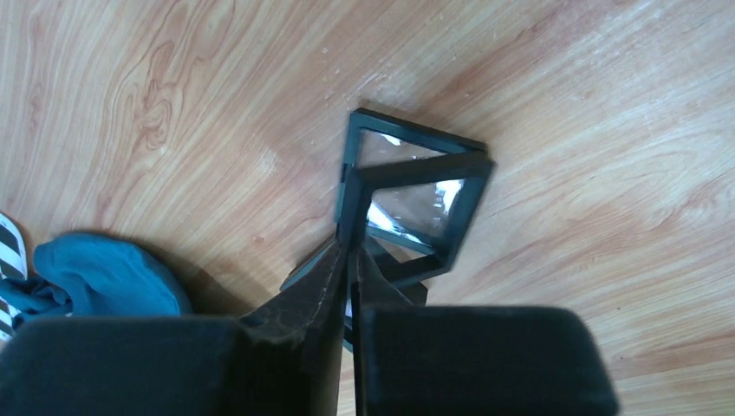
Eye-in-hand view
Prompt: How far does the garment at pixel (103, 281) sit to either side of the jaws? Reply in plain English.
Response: 24 centimetres to the left to line up with the garment at pixel (103, 281).

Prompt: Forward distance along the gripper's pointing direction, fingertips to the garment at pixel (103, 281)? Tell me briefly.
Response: I'd say 8 centimetres.

